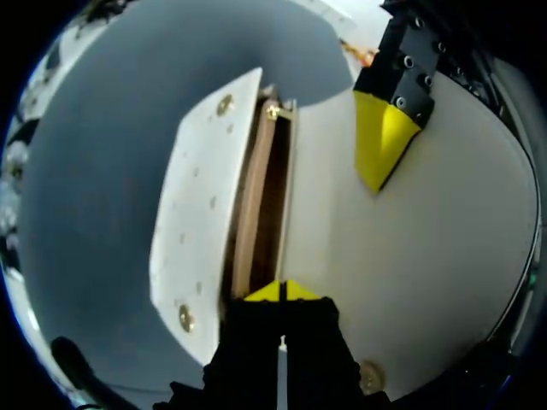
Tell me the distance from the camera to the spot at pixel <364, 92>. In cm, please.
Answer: 5.6
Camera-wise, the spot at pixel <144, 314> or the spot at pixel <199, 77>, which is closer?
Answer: spot at pixel <144, 314>
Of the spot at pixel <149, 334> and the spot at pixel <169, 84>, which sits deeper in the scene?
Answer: spot at pixel <169, 84>
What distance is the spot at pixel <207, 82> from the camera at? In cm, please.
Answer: 20.1
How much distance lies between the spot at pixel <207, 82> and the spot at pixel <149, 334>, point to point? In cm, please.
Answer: 35.5
